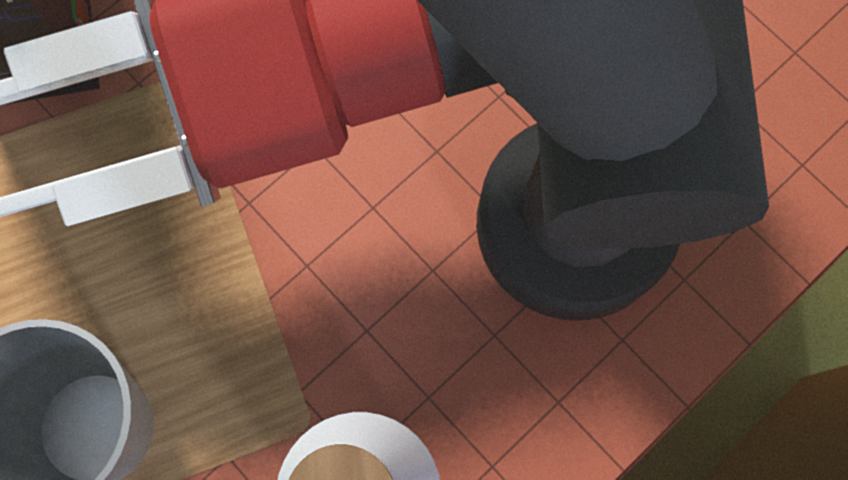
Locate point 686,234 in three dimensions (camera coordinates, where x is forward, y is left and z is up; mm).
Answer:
(366, -99, 2)

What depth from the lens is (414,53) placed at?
1.219ft

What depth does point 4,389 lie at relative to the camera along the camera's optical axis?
44.6 centimetres

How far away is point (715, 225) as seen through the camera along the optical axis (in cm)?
35.5

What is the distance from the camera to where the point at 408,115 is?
0.53 m

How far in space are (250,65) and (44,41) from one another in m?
0.08

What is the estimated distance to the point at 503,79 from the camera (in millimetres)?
266

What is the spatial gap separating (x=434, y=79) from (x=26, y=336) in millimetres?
212

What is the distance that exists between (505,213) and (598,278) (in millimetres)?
56

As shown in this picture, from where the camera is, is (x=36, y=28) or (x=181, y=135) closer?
(x=181, y=135)

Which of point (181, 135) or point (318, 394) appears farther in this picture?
point (318, 394)

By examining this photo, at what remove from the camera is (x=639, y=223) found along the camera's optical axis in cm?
34.8

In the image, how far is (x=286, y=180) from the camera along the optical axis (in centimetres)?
52.2

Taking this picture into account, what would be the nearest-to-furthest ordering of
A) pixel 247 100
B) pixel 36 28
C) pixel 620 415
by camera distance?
pixel 247 100 → pixel 36 28 → pixel 620 415

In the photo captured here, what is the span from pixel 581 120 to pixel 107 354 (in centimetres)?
23.8

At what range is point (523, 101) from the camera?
0.932 ft

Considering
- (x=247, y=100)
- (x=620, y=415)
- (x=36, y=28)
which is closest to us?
(x=247, y=100)

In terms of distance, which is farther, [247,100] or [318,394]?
[318,394]

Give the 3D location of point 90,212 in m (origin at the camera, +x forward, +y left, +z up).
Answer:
(0.393, 0.135, 0.011)

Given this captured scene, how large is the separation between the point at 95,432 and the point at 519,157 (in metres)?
0.25

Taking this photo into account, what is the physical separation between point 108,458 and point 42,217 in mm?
133

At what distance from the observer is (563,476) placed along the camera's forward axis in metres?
0.49

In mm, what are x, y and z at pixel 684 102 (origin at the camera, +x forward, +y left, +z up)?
(296, -80, 42)
